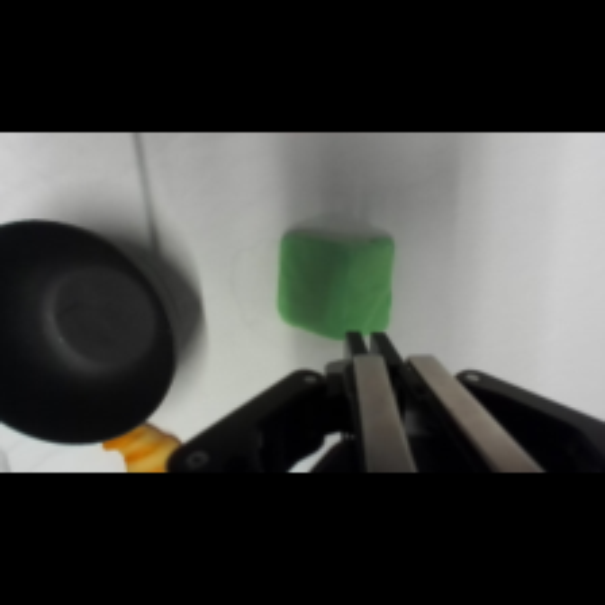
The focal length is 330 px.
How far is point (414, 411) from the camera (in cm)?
10.3
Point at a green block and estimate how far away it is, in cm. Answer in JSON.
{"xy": [336, 279], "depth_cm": 24.8}
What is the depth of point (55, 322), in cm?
29.4
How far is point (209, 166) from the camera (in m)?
0.268
